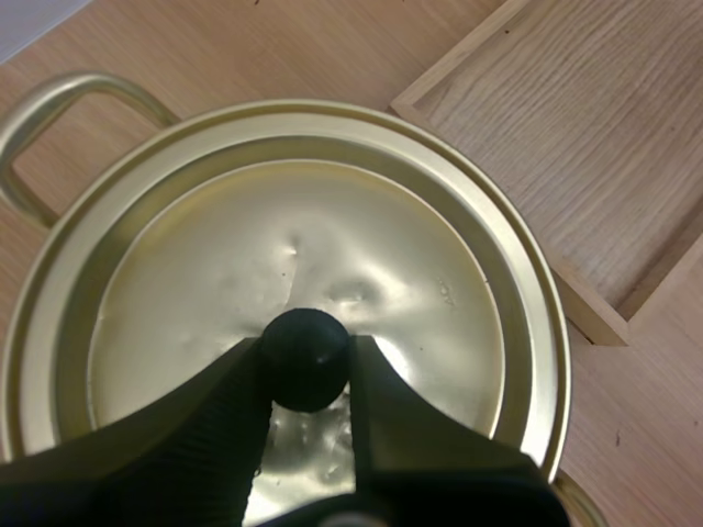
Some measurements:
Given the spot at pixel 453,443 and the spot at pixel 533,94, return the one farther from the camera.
The spot at pixel 533,94.
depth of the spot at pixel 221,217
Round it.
Approx. 13 centimeters.
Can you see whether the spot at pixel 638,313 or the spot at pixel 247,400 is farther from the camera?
The spot at pixel 638,313.
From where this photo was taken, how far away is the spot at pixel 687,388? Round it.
Approx. 22 centimeters.
